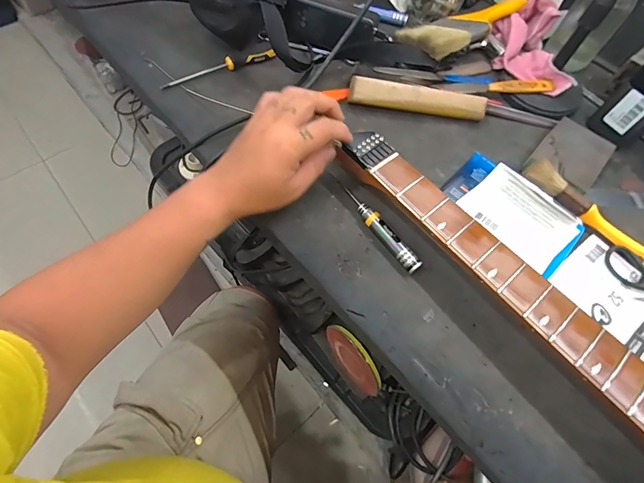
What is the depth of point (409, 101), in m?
0.48
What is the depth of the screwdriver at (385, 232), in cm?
40.9
